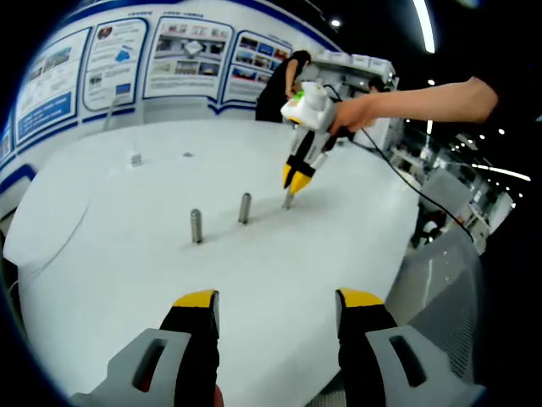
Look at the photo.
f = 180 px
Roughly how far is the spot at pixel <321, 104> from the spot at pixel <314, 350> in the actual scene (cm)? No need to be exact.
33 centimetres or so.
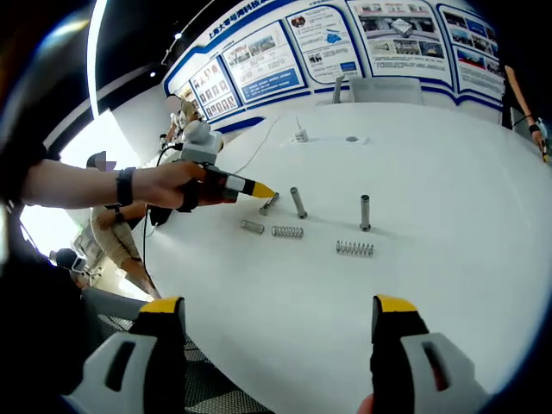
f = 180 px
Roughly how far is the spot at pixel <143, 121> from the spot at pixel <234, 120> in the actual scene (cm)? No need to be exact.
265 centimetres or so.
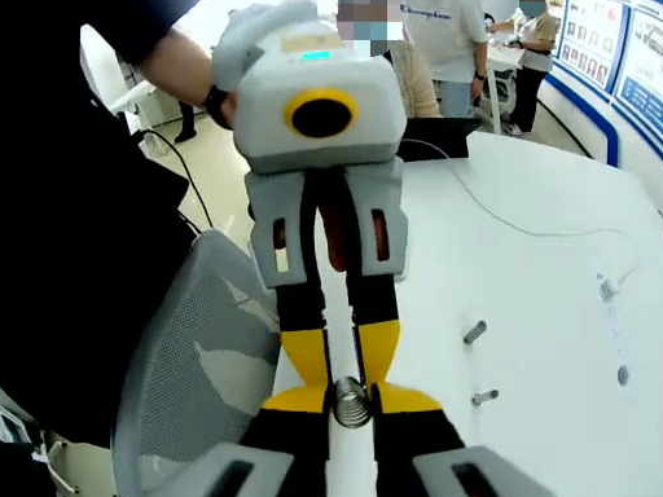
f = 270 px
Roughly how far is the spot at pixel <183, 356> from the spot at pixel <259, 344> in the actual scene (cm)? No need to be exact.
13 centimetres or so.
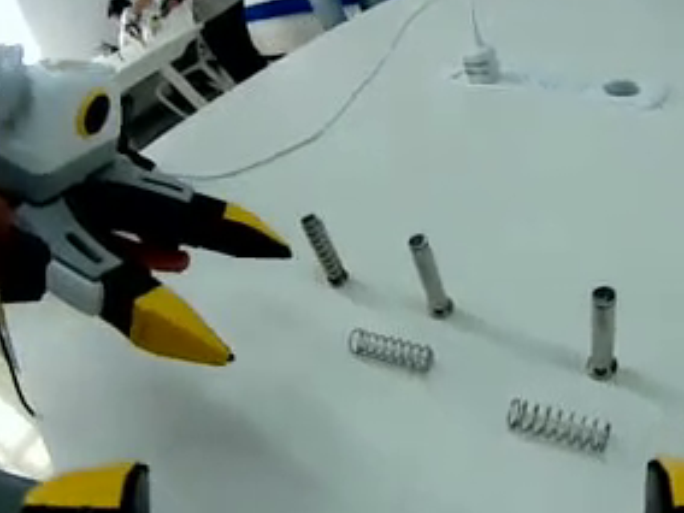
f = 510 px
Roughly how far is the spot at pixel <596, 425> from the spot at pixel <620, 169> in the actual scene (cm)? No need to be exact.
23 centimetres or so.
